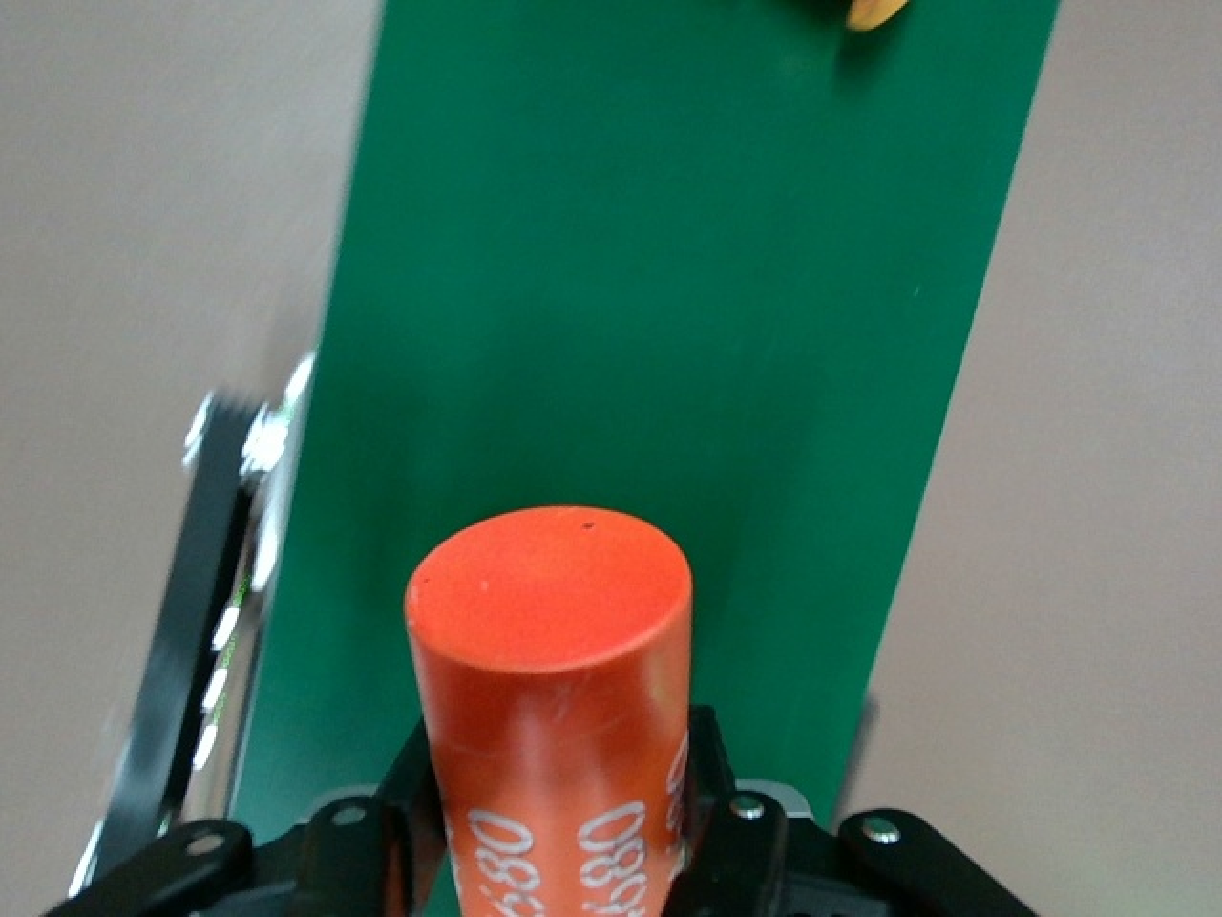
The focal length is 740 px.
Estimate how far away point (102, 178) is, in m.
0.196
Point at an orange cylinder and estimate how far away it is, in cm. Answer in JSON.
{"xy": [548, 616], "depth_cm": 10.9}
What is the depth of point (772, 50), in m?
0.163
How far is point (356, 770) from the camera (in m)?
0.168
